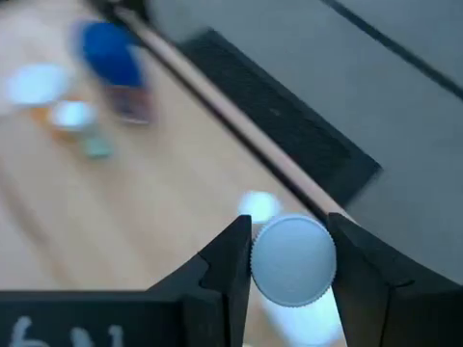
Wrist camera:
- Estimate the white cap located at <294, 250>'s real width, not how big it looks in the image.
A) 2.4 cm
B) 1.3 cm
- A
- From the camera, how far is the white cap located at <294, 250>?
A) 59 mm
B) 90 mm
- B
